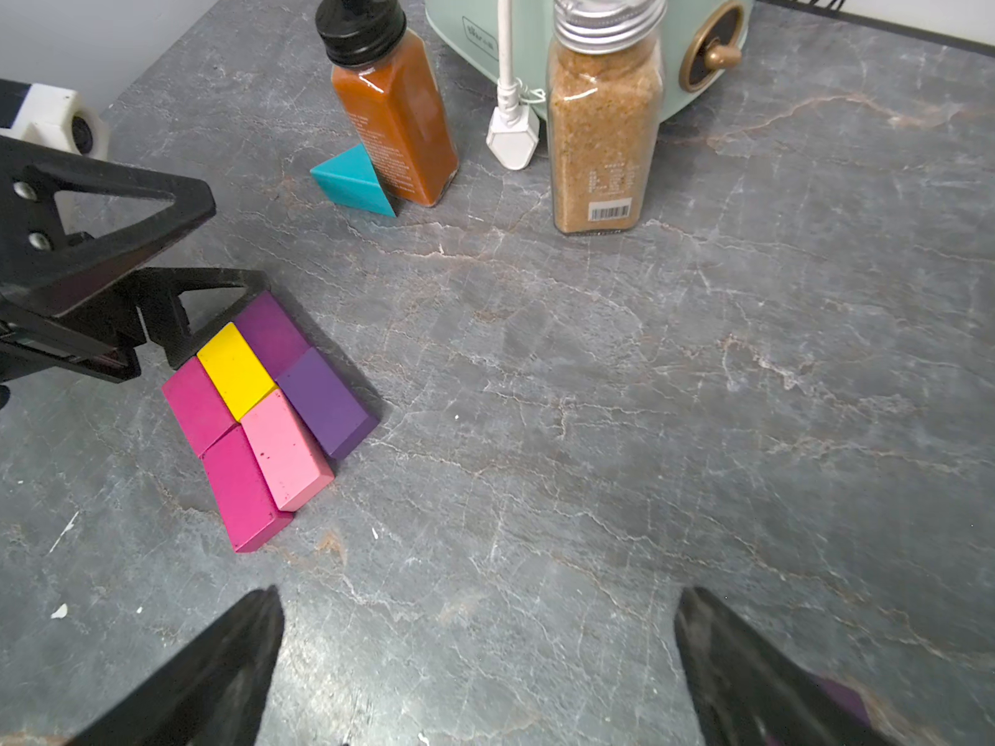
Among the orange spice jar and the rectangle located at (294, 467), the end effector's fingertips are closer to the rectangle.
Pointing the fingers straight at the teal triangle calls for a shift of 9 centimetres left and 7 centimetres up.
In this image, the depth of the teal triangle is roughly 27 centimetres.
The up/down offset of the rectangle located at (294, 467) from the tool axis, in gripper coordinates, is 6 centimetres down.
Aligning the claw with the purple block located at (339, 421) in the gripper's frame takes 8 centimetres left and 4 centimetres down.
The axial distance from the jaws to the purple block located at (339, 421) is 13 centimetres.
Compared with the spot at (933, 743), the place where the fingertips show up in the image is higher.
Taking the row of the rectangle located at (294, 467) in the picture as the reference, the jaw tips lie below it.
